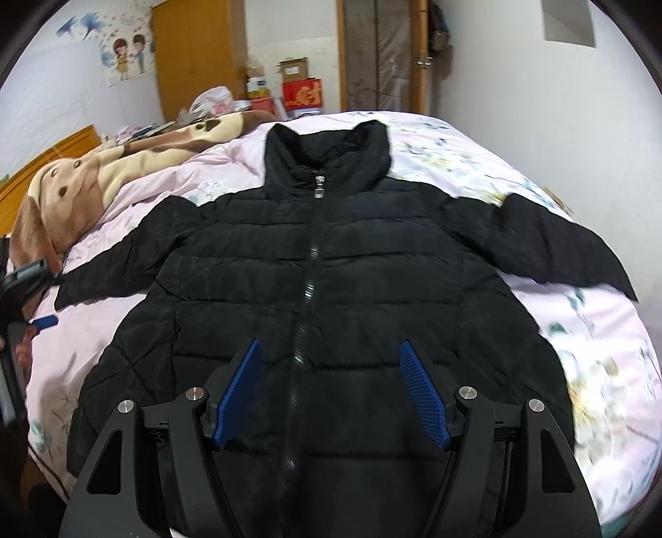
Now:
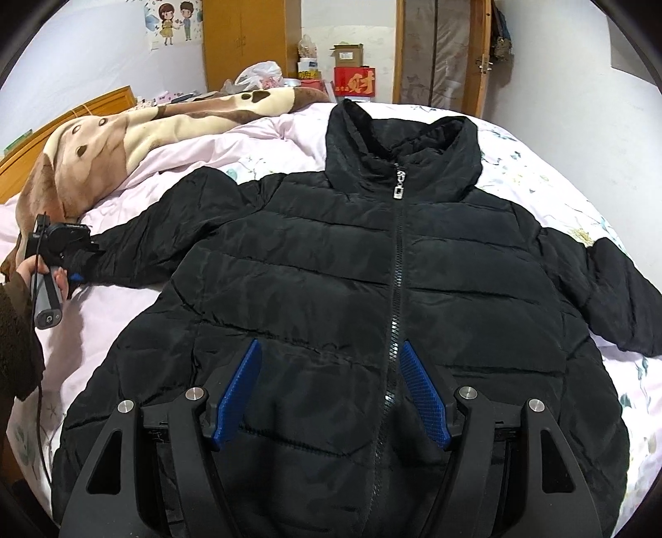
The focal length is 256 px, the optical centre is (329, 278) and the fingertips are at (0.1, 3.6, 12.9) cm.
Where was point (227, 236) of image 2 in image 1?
[193, 243]
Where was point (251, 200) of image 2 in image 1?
[208, 216]
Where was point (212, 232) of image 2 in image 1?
[182, 242]
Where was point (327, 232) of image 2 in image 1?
[263, 231]
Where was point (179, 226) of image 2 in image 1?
[157, 242]
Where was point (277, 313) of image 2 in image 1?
[229, 287]
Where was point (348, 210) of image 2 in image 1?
[279, 213]
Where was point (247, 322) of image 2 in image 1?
[210, 295]
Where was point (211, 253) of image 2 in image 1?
[182, 257]
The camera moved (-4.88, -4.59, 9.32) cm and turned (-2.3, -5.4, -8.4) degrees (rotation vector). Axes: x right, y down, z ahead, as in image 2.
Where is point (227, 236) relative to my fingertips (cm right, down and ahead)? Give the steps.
Same point in image 1: (193, 243)
Lens distortion: too large to triangulate
Depth by eye ~ 26.0 cm
Right of the camera ~ -11.2 cm
Down from the camera ~ -4.6 cm
From the fingertips = (right, down, depth) - fingertips = (-11.2, -4.6, 26.0) - (0.1, 3.6, 12.9) = (-11.3, -8.2, 13.1) cm
Between the fingers? no
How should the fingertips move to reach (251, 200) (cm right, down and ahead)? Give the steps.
Same point in image 1: (208, 216)
Lens distortion: too large to triangulate
Depth by eye ~ 30.6 cm
Right of the camera ~ -10.0 cm
Down from the camera ~ -10.0 cm
From the fingertips = (right, down, depth) - fingertips = (-10.0, -10.0, 30.6) - (0.1, 3.6, 12.9) = (-10.1, -13.6, 17.7) cm
Between the fingers? no
